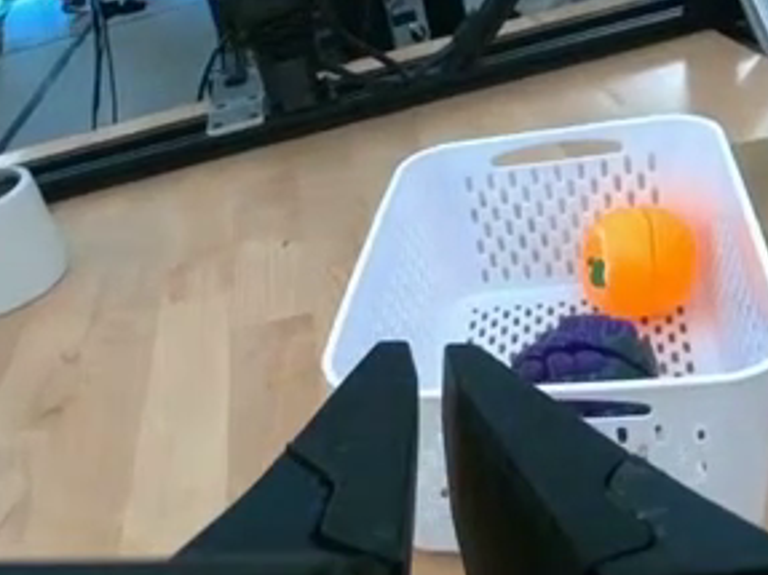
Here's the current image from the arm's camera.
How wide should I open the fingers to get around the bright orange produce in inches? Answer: 1.9 in.
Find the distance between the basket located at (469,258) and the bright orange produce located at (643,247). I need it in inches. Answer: 3.4 in.
